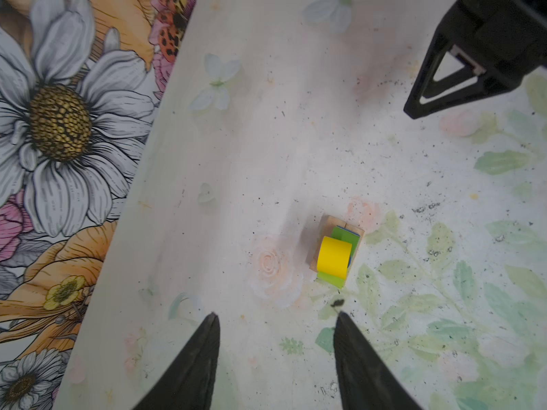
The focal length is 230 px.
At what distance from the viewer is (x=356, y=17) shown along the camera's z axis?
0.338 metres

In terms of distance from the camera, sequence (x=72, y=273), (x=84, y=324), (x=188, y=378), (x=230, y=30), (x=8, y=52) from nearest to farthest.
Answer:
(x=188, y=378) → (x=8, y=52) → (x=230, y=30) → (x=72, y=273) → (x=84, y=324)

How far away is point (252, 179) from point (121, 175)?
0.904 feet

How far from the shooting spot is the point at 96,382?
1.469ft

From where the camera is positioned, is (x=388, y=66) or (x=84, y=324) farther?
(x=84, y=324)

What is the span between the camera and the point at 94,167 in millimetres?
407

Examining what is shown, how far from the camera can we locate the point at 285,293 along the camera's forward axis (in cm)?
34.1

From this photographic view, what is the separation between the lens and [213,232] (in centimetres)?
39.0

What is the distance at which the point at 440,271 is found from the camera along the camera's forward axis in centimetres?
28.0

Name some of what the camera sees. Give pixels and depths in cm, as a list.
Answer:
- tower (335, 254): 23.4 cm

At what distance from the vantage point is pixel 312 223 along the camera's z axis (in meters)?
0.336

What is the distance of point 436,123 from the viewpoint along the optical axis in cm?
29.2

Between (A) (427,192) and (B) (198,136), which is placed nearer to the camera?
(A) (427,192)

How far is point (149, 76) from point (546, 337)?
2.186ft

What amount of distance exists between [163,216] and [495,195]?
49.1 cm

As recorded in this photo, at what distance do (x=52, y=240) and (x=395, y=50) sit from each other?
60.3 centimetres

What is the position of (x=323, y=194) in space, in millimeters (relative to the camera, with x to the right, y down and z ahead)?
(73, -15, 334)

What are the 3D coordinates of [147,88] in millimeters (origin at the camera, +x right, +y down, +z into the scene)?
(-241, -210, 439)
